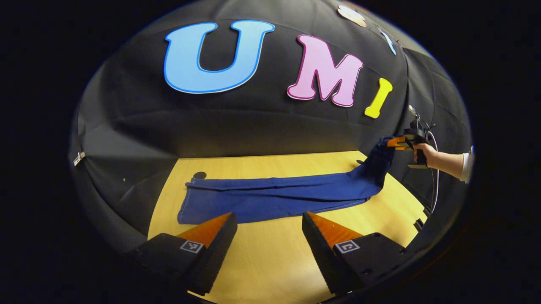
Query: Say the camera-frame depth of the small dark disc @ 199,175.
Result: around 48.7 cm
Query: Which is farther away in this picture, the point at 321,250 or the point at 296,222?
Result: the point at 296,222
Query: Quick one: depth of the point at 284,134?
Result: around 58.0 cm
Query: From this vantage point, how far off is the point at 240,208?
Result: around 36.8 cm
